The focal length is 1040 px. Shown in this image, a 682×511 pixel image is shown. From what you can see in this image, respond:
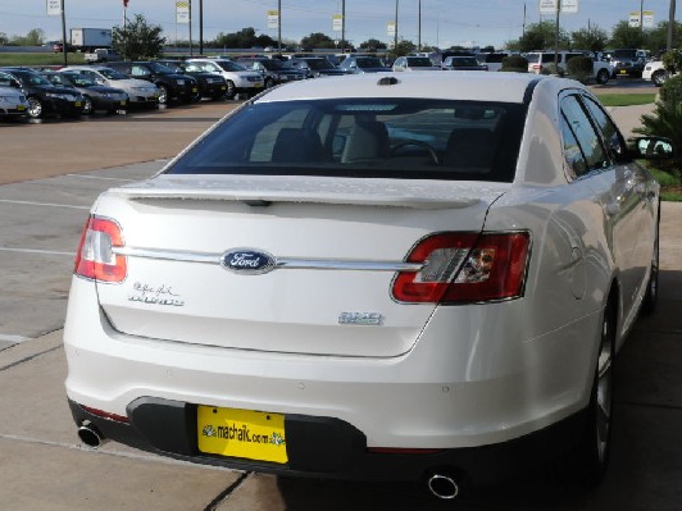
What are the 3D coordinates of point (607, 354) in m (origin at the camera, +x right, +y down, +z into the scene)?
(1.13, 0.42, 4.45)

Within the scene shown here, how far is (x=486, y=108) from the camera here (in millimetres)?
4492

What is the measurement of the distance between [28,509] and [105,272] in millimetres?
1123

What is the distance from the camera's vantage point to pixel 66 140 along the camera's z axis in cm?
2283

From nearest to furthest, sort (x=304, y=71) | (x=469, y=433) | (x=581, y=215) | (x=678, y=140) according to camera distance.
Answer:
1. (x=469, y=433)
2. (x=581, y=215)
3. (x=678, y=140)
4. (x=304, y=71)

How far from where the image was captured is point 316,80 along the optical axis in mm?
5276

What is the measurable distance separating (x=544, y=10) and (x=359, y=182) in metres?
55.2

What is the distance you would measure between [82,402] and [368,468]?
1.12m

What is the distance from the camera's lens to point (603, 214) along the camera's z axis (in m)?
4.55

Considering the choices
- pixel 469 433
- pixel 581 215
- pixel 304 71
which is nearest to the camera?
pixel 469 433

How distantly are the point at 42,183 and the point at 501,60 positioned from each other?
158 feet

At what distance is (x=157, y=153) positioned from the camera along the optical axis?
787 inches

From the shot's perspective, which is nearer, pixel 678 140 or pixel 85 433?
pixel 85 433

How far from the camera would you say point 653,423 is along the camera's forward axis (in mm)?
5091

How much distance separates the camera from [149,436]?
142 inches

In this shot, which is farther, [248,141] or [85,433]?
[248,141]

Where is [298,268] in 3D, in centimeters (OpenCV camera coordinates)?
(-14, 4, 342)

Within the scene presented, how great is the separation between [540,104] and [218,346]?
1.85 metres

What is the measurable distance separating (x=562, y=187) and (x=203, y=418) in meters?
1.69

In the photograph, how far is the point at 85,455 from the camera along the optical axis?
4718 mm

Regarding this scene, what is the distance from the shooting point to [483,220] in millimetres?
3410

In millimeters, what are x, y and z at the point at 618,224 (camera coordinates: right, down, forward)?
(1305, -145, 4913)

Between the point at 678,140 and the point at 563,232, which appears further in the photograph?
the point at 678,140
